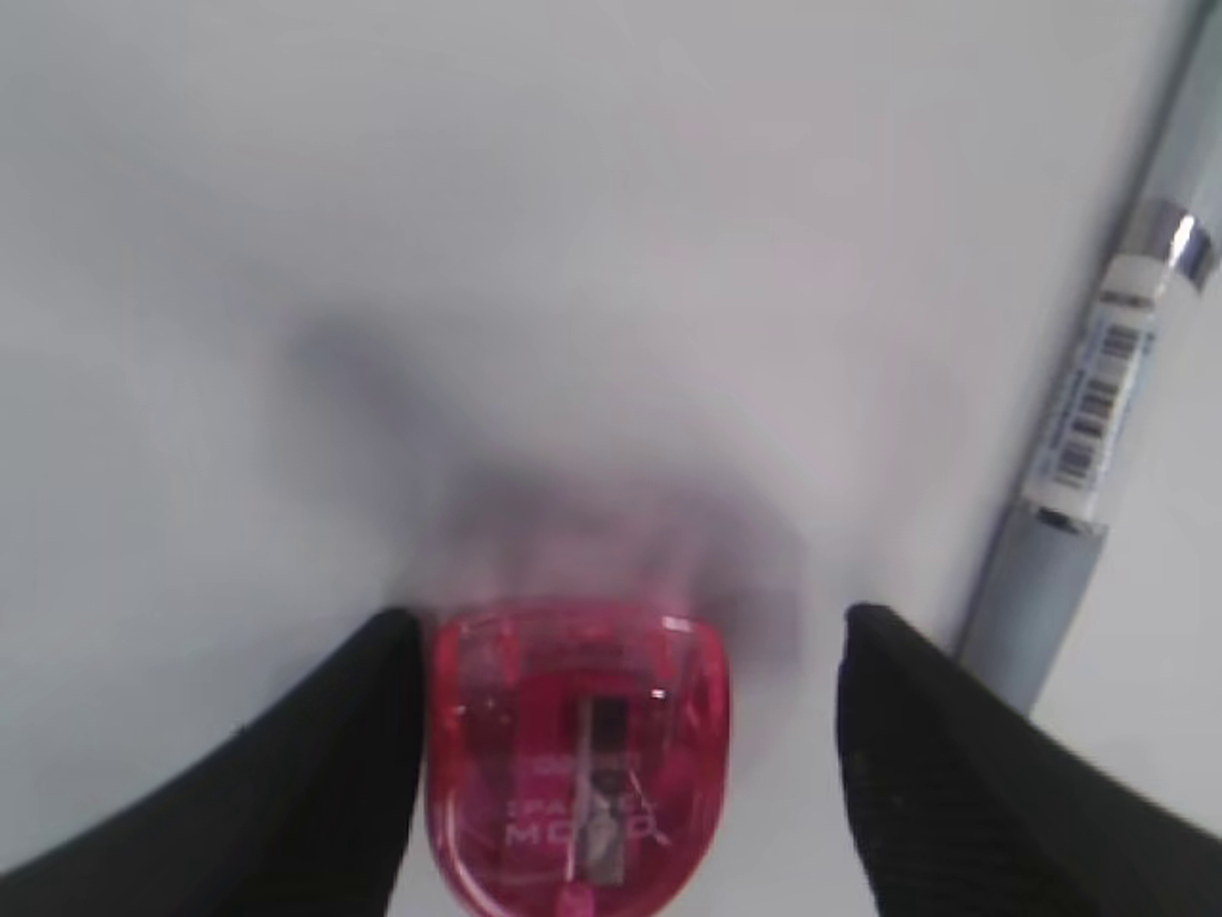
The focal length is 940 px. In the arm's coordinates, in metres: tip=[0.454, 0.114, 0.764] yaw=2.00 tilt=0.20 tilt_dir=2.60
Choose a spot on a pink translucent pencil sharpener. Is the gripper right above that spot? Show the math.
Pink translucent pencil sharpener: at (577, 753)
Where the gripper would land: (629, 675)
Gap right in the picture ~ -0.009 m
Gap up in the picture ~ -0.005 m
Picture right, in the arm's axes = (cos(yaw), sin(yaw)) = (cos(2.00), sin(2.00)) = (-0.416, 0.909)
Picture up, in the arm's axes = (-sin(yaw), cos(yaw)) = (-0.909, -0.416)
Move = gap right * picture right + gap up * picture up = -0.009 * (-0.416, 0.909) + (-0.005) * (-0.909, -0.416) = (0.008, -0.006) m
Target = tip + move = (0.454, 0.114) + (0.008, -0.006) = (0.462, 0.108) m
Distance to move = sqrt(0.008**2 + (-0.006)**2) = 0.010 m
Lined up (within 0.02 m)? 0.010 < 0.02, so yes
